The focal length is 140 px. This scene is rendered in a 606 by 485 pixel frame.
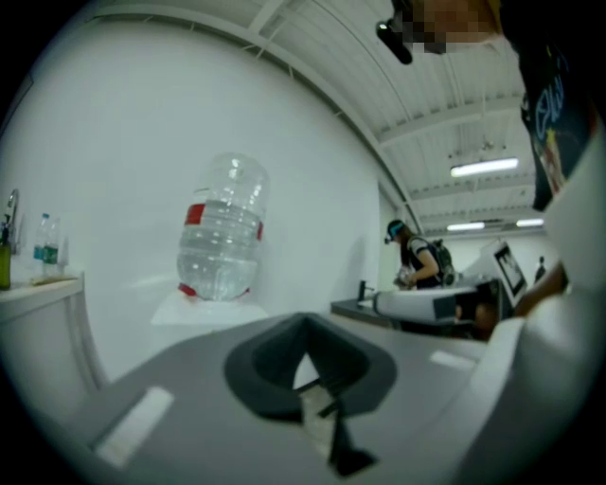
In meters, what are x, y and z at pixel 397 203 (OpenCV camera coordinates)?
(2.020, -0.843, 2.735)

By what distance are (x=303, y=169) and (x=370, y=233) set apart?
40.52 inches

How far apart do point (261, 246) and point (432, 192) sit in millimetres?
3565

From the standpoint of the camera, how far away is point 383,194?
238.9 cm

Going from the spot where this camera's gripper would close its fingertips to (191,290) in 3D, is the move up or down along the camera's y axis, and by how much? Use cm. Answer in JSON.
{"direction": "down", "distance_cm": 6.7}

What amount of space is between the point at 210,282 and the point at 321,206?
840 millimetres

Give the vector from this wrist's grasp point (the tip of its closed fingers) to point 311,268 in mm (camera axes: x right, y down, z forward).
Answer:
(35, 116, 785)

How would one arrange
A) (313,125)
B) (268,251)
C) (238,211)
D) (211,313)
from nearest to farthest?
(211,313), (238,211), (268,251), (313,125)

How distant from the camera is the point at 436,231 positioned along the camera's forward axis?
4.023 m

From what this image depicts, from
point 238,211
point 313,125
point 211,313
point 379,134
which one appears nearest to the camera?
point 211,313

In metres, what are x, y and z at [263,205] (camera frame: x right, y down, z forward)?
(-0.130, -0.118, 0.441)

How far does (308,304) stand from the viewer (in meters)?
0.860

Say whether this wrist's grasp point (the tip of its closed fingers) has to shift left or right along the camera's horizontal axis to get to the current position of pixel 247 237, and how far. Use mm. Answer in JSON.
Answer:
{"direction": "left", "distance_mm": 164}

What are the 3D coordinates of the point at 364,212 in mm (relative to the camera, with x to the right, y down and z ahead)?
(625, -306, 1415)

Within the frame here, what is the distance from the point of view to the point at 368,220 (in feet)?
4.870

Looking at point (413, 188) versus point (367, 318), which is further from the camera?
point (413, 188)

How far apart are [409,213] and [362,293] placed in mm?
3272

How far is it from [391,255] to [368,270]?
1.330m

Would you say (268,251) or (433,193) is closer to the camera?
(268,251)

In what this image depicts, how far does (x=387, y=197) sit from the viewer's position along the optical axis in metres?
2.569

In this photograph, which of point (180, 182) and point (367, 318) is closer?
point (180, 182)

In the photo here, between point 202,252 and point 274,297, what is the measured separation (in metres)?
0.500

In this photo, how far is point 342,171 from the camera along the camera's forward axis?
120.3 cm

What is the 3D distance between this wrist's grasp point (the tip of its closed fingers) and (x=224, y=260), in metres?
0.303

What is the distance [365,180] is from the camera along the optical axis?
153.2cm

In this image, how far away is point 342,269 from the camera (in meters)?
1.109

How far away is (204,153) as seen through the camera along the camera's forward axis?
518mm
